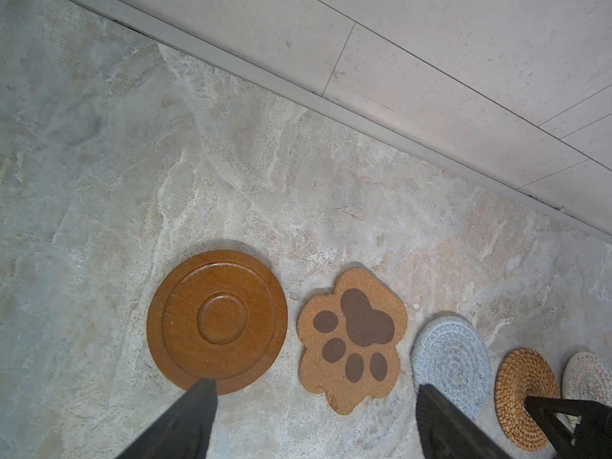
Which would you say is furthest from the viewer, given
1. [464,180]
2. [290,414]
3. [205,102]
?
[464,180]

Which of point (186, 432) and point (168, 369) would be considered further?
point (168, 369)

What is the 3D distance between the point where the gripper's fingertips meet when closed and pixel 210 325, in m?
0.150

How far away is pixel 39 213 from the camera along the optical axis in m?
0.206

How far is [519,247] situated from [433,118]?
0.209 m

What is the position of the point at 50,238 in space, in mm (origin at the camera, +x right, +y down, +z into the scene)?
(-192, 6, 205)

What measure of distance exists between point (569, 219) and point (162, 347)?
0.574m

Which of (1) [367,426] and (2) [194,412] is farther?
(1) [367,426]

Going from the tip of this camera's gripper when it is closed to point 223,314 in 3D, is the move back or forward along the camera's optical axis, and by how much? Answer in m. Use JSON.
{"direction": "forward", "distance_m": 0.126}

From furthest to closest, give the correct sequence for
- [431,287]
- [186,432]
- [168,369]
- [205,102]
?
[431,287], [205,102], [168,369], [186,432]

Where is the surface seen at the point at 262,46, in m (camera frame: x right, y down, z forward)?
(-0.044, -0.180, 0.281)

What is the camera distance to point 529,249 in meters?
0.347

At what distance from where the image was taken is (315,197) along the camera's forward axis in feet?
0.888

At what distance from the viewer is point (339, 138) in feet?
0.963

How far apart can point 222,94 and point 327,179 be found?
13.0 centimetres

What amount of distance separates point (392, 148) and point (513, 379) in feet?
0.989

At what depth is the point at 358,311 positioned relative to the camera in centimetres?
25.4

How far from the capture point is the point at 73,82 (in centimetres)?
23.1

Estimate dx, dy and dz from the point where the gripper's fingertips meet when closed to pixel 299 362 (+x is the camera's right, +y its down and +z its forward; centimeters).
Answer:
(-1.1, 6.1, 14.1)

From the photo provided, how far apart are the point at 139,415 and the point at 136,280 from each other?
0.096 meters

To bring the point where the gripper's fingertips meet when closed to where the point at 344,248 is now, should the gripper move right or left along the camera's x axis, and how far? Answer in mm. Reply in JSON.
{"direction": "right", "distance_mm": 36}

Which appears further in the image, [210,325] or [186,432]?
[210,325]

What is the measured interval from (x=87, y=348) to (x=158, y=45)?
0.254 meters

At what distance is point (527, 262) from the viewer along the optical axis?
342 millimetres

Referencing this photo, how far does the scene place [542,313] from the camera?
33.1 centimetres

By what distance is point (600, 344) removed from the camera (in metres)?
0.353

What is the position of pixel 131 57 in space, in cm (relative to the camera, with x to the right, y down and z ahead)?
(-15.7, -14.6, 24.8)
